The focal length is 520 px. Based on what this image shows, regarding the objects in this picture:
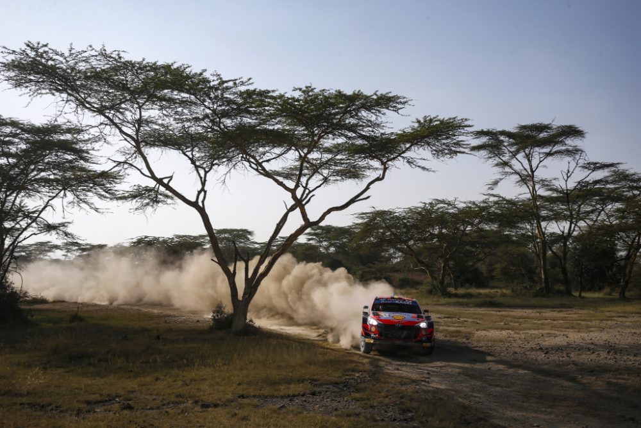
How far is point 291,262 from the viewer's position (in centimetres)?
3133

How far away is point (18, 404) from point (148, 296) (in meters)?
35.1

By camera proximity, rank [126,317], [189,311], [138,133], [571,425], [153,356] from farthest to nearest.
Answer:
[189,311] > [126,317] > [138,133] > [153,356] > [571,425]

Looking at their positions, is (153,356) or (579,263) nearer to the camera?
(153,356)

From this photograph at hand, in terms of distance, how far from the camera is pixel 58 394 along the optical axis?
10211 mm

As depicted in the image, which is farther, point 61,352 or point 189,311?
point 189,311

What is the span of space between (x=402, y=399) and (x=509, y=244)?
41.8 meters

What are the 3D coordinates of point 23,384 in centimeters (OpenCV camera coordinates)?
(-613, 352, 1083)

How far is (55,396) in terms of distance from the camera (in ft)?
32.7

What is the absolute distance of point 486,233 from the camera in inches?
1859

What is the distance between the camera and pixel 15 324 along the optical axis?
21578 millimetres

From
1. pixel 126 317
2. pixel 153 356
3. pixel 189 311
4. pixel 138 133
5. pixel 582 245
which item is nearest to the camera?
pixel 153 356

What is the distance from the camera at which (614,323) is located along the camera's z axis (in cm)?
2295

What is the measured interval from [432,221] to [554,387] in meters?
31.7

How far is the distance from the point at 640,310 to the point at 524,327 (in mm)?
11169

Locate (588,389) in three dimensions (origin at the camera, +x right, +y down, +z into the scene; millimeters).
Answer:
(5703, 3743, 11188)

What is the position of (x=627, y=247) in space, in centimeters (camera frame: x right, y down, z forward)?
(2213, 240, 3788)

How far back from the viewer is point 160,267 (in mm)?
48469

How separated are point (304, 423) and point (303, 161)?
14.0 m

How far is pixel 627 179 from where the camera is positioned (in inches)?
1551

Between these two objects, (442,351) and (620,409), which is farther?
(442,351)

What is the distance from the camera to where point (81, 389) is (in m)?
10.7

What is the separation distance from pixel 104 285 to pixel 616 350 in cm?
4235
